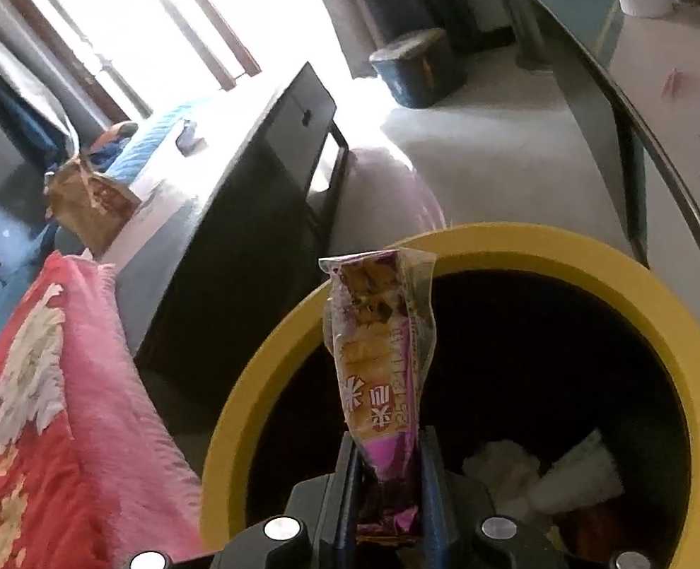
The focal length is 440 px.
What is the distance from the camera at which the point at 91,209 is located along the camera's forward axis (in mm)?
980

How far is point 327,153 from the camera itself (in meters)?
1.404

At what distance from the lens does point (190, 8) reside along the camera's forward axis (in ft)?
6.299

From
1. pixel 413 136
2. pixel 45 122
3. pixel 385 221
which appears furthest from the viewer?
pixel 45 122

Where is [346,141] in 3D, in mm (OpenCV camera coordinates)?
(-18, -555, 1624)

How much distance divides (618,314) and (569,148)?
3.403 feet

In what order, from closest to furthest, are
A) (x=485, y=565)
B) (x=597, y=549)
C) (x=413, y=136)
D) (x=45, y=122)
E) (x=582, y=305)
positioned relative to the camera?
(x=485, y=565) < (x=582, y=305) < (x=597, y=549) < (x=413, y=136) < (x=45, y=122)

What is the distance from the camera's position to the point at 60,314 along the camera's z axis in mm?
423

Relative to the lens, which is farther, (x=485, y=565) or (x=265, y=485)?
(x=265, y=485)

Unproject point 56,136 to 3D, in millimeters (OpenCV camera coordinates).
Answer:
(-1802, -969, 2129)

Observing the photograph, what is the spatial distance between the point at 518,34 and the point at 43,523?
70.99 inches

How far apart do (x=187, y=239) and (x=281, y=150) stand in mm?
466

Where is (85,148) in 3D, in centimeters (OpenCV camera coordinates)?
(-167.5, -91.6, 230.8)

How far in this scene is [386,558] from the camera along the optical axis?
29.7 centimetres

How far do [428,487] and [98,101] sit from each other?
10.035 feet

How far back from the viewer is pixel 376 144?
5.102 feet

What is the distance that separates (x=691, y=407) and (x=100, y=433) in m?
0.362

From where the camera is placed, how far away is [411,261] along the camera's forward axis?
13.3cm

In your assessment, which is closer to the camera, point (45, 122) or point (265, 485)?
point (265, 485)

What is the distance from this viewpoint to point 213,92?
222.3 cm

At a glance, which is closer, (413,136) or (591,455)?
(591,455)

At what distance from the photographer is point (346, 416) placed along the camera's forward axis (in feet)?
0.370

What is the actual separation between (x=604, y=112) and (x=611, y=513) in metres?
0.526
